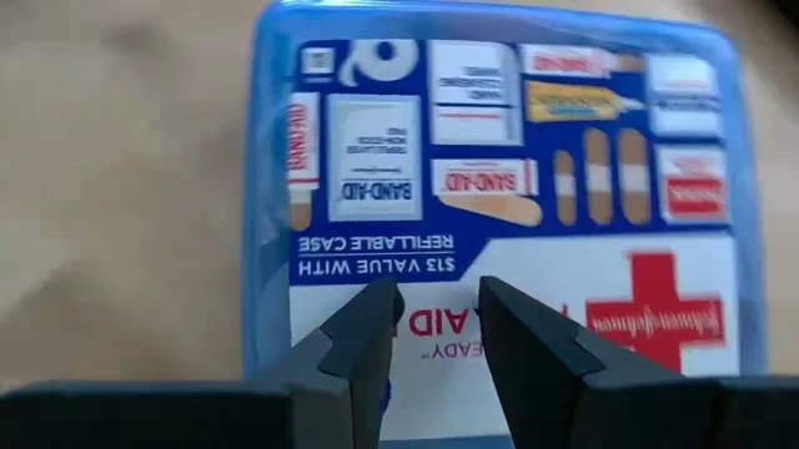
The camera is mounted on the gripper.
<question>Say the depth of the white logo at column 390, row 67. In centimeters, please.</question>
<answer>Depth: 10.7 cm.</answer>
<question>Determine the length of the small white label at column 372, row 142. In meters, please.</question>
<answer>close to 0.033 m</answer>
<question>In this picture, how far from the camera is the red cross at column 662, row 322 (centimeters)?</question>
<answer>Looks like 11.0 cm.</answer>
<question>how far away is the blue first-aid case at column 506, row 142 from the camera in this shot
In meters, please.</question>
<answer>Its depth is about 0.109 m.</answer>
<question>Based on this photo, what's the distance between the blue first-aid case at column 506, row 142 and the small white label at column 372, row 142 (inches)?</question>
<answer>I get 1.4 in.</answer>
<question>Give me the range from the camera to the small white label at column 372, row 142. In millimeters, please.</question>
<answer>I'd estimate 105 mm.</answer>
